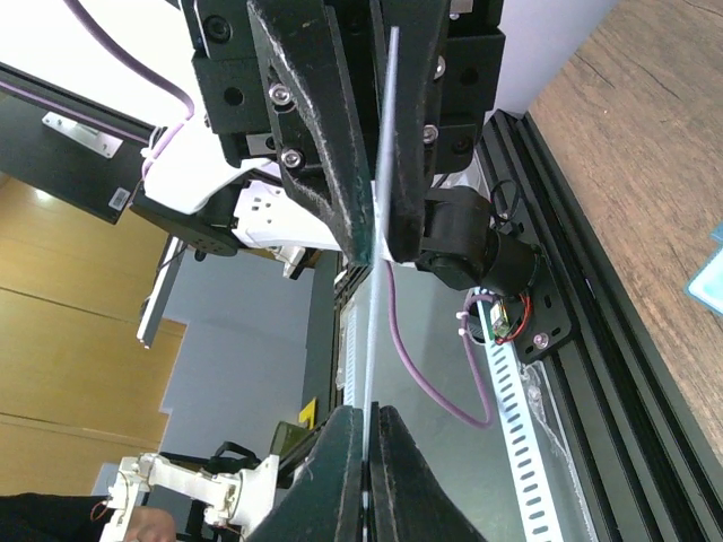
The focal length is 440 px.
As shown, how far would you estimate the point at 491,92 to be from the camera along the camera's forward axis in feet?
0.527

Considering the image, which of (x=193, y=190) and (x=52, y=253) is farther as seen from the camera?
(x=52, y=253)

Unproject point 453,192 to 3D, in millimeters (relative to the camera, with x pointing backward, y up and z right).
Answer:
(-420, 75, 90)

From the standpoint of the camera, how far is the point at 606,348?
0.376 meters

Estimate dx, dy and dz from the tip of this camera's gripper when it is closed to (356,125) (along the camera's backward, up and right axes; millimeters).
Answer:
(-1, 66, -2)

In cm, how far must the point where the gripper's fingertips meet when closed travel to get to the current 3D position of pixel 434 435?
48.7

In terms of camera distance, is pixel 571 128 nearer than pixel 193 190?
No

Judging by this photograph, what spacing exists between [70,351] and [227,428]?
3.987 feet

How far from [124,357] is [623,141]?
11.208 ft

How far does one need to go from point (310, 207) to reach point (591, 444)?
1.111 ft

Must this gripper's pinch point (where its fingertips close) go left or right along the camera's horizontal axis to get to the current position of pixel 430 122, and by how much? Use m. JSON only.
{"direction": "right", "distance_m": 0.022}

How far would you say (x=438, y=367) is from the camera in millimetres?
586

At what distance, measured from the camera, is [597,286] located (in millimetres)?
405

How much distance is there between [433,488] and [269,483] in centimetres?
94.5

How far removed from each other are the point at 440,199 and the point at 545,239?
143mm

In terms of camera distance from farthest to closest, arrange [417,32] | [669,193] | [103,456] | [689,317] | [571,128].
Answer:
[103,456], [571,128], [669,193], [689,317], [417,32]

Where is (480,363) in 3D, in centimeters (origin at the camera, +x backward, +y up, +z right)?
(-50.9, -10.7, 14.1)

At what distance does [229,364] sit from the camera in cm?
343.1

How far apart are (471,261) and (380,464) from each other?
1.172 ft

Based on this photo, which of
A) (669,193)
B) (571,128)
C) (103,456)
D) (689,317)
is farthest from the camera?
(103,456)

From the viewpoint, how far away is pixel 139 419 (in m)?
3.064

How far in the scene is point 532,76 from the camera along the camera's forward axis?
0.632 meters

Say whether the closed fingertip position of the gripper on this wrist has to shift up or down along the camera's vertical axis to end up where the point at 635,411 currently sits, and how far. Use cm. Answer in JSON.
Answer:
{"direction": "down", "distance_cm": 7.4}

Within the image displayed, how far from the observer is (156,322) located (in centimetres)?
80.0

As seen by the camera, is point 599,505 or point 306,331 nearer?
point 599,505

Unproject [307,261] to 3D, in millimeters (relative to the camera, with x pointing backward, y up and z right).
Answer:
(-1466, 32, -170)

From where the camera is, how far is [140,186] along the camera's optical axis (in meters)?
0.423
